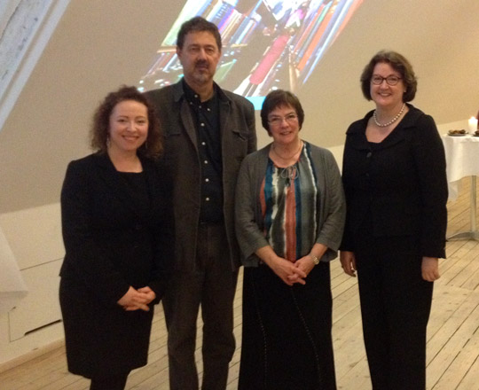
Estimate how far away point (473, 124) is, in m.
4.547
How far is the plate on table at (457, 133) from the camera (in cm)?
453.1
